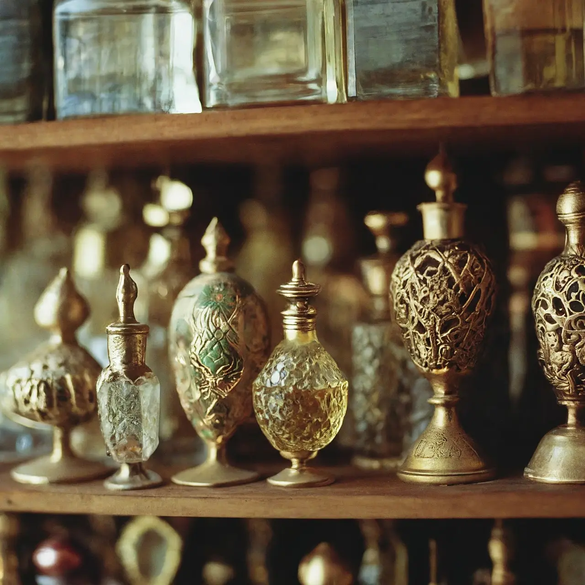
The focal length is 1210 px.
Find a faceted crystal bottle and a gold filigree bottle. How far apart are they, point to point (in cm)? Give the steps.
Faceted crystal bottle: at (300, 390), depth ≈ 52.4 cm
Gold filigree bottle: at (444, 328), depth ≈ 53.4 cm
Gap in the image plane ≈ 6.9 cm
Depth gap = 53.4 - 52.4 = 1.0 cm
Total distance = sqrt(gap in the image plane^2 + depth gap^2) = sqrt(6.9^2 + 1.0^2) = 7.0 cm
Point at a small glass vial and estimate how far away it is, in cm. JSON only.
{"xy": [383, 364], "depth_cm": 58.4}
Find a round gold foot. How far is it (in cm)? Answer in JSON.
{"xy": [58, 470], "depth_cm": 56.4}
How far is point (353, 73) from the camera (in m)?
0.54
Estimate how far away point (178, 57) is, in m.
0.56
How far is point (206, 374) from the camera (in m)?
0.55
